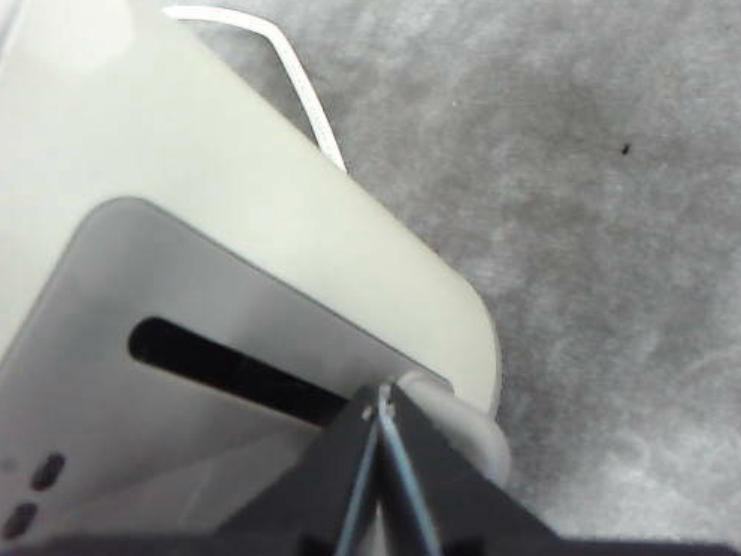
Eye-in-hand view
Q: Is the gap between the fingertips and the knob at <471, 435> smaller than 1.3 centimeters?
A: no
